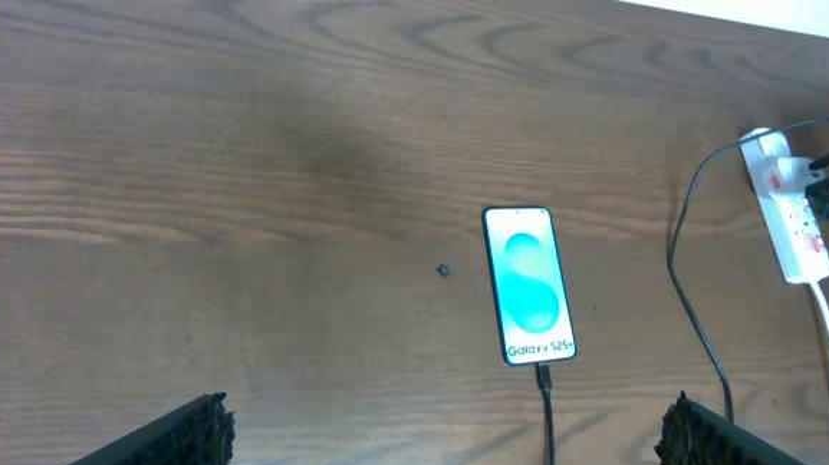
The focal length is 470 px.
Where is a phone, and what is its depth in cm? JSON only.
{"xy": [525, 266], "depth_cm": 47.1}
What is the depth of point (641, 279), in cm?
51.5
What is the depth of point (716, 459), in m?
0.077
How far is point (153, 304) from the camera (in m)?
0.374
